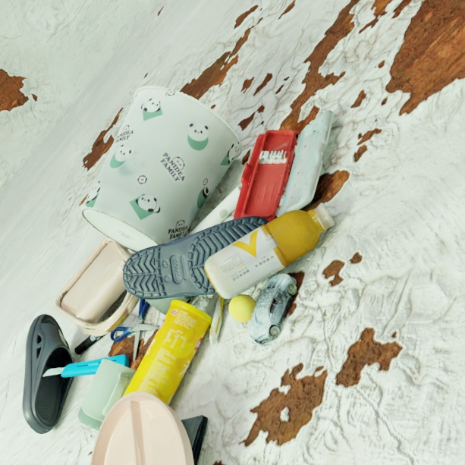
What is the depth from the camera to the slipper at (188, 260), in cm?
108.2
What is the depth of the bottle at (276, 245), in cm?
97.4
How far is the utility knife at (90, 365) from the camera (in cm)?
126.9
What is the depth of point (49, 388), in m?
1.335
